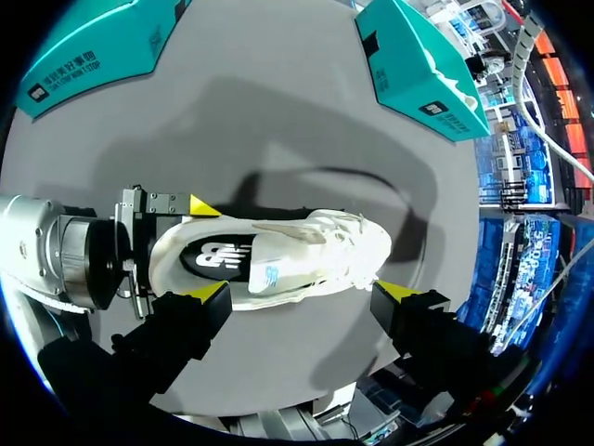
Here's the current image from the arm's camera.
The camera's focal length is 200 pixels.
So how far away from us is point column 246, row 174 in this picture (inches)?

9.3 inches

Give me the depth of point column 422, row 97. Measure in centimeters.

26.3 centimeters

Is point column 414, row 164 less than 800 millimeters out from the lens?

yes

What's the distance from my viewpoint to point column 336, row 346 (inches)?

11.5 inches

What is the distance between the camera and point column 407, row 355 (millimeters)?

64 millimeters

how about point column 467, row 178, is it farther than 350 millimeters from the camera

yes

